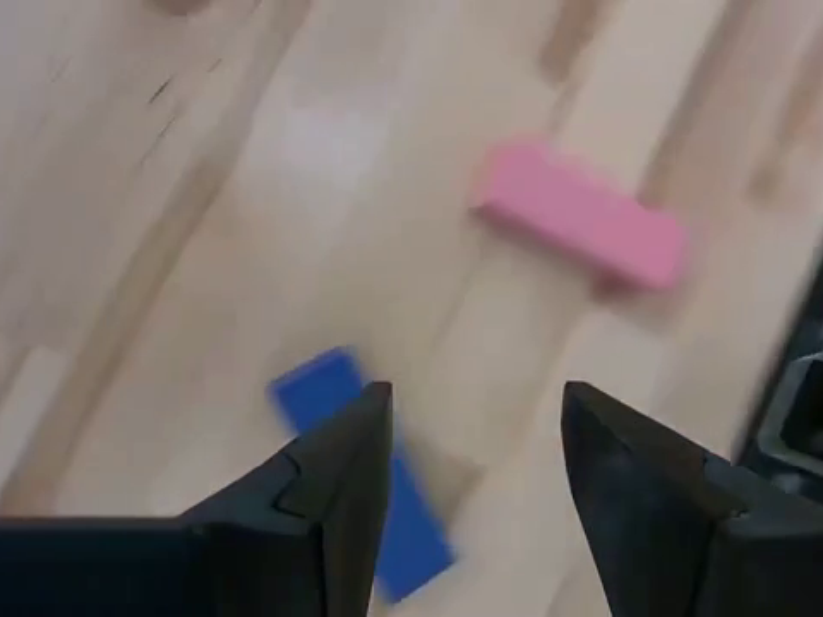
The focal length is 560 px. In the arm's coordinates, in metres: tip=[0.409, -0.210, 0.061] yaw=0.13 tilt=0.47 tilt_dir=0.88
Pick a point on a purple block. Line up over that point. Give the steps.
Purple block: pixel (330, 393)
Where the gripper would land: (389, 367)
Offset right in the picture: about -0.020 m
Offset up in the picture: about -0.005 m
Picture right, in the arm's axes = (cos(yaw), sin(yaw)) = (cos(0.13), sin(0.13)) = (0.992, 0.130)
Picture up, in the arm's axes = (-sin(yaw), cos(yaw)) = (-0.130, 0.992)
Move = offset right * picture right + offset up * picture up = -0.020 * (0.992, 0.130) + (-0.005) * (-0.130, 0.992) = (-0.019, -0.008) m
Target = tip + move = (0.409, -0.210) + (-0.019, -0.008) = (0.390, -0.218) m
Length of the move = sqrt((-0.019)^2 + (-0.008)^2) = 0.021 m
Lined up before moving (within 0.02 m)? 0.021 >= 0.02, so no
